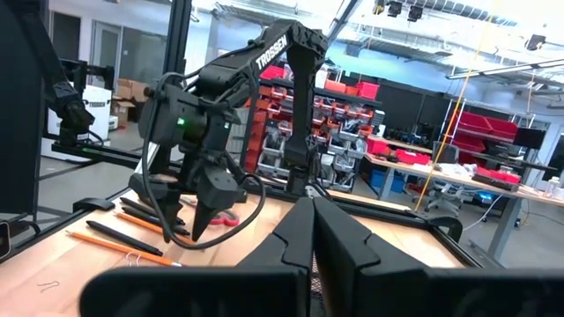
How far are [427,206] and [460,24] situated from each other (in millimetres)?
2440

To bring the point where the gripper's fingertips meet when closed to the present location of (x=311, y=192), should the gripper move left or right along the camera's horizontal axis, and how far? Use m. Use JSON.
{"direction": "right", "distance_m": 0.062}

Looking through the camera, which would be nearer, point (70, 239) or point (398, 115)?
point (70, 239)

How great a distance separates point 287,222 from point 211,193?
304 millimetres

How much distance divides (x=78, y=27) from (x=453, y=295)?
5092mm

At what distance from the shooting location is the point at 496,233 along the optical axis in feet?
7.989

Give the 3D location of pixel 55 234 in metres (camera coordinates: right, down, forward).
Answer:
(-0.321, 0.108, 0.399)

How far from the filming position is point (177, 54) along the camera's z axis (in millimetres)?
642

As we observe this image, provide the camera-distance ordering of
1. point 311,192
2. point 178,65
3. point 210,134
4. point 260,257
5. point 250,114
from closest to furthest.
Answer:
point 260,257
point 210,134
point 178,65
point 311,192
point 250,114

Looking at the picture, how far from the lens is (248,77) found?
16.56 inches

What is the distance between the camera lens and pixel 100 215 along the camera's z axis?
1.545ft

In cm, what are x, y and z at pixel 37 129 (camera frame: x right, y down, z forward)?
(-139.1, -16.6, 160.0)

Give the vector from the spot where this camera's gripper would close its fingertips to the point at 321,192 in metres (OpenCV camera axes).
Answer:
(0.087, 0.069, 0.627)

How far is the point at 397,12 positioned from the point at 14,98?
3899 millimetres

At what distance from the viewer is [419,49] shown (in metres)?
4.018

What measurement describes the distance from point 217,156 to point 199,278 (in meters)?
0.380

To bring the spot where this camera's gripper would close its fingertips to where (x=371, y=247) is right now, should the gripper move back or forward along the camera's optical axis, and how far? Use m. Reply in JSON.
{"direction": "back", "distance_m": 0.044}

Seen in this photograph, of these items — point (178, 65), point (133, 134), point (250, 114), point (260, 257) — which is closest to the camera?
point (260, 257)

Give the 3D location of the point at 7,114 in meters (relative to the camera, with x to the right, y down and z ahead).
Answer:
(-1.481, -0.238, 1.521)

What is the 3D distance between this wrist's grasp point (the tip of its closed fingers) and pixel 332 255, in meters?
0.035

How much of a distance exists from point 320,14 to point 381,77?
1244 millimetres

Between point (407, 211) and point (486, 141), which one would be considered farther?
point (486, 141)

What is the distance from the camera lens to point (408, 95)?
381.9cm

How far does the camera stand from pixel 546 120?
404.1 centimetres

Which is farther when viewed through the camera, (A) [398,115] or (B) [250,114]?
(A) [398,115]

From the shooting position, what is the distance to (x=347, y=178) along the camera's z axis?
2.184 meters

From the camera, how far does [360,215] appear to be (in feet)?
2.358
